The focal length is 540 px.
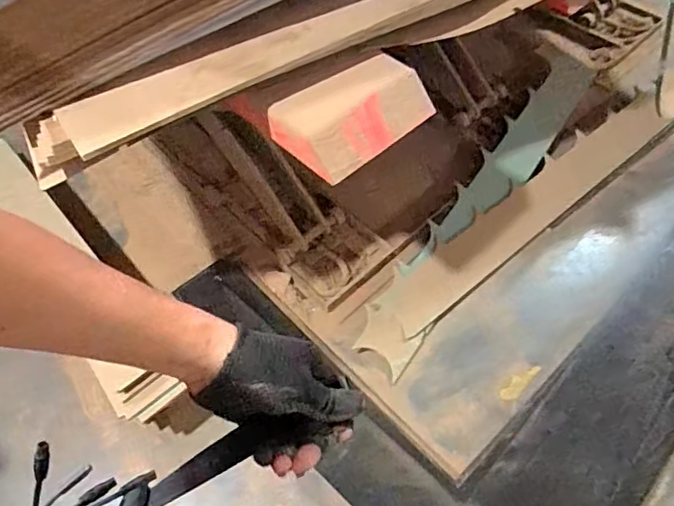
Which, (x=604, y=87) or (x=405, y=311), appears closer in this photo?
(x=405, y=311)

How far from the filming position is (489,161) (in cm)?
187.2

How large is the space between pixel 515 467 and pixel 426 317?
45.2 centimetres

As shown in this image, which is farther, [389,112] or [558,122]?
[558,122]

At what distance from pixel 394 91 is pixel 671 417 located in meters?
1.057

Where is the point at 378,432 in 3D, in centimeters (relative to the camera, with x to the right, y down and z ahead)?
(10.4, 45.7, 138.1)

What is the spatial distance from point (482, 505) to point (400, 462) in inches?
8.21

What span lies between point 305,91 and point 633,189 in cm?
128.2

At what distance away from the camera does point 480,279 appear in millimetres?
1665

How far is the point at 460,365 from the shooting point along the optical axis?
1509mm

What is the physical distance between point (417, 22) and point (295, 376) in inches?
43.89

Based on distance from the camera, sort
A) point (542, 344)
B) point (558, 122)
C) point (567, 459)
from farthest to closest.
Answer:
point (558, 122) → point (542, 344) → point (567, 459)

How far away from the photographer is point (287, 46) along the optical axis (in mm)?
1134

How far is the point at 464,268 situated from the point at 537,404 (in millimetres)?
444

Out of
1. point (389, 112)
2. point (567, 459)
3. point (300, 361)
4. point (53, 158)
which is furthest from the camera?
point (567, 459)

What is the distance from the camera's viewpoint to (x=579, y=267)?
1680mm

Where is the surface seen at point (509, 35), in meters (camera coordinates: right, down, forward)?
(0.681, -0.859, 2.157)

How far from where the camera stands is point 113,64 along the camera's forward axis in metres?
0.989

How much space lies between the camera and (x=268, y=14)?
3.803ft

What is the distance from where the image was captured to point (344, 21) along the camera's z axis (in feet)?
3.841

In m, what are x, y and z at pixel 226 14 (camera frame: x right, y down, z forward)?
(-0.215, -0.464, 1.045)

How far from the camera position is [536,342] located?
1545 mm

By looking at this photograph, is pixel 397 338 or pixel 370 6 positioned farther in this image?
pixel 397 338
